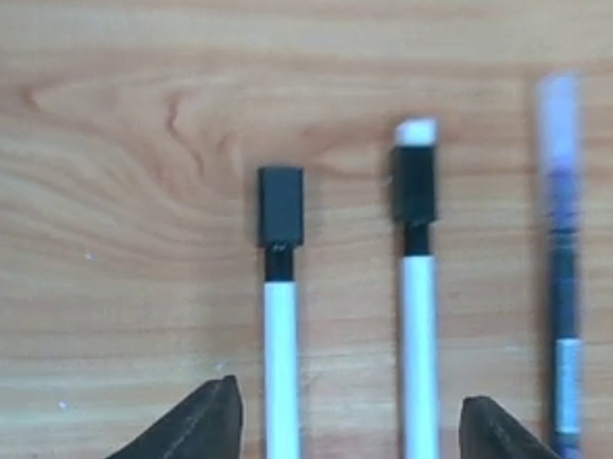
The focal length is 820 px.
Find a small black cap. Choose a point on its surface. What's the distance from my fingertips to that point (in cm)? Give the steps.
Where the fingertips would meet: at (346, 409), depth ~ 14.9 cm
Small black cap: at (280, 180), depth ~ 23.5 cm
Forward = object depth - fingertip depth = 23.5 - 14.9 = 8.6 cm
Right of the fingertips ~ -1.9 cm
Down from the fingertips ~ -5.5 cm
Distance = sqrt(forward**2 + right**2 + down**2) = sqrt(8.6**2 + (-1.9)**2 + (-5.5)**2) = 10.4 cm
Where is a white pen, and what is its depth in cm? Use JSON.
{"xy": [413, 142], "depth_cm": 24.3}
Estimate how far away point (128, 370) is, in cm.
23.6
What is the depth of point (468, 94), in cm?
26.0
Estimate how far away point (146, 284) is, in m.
0.238
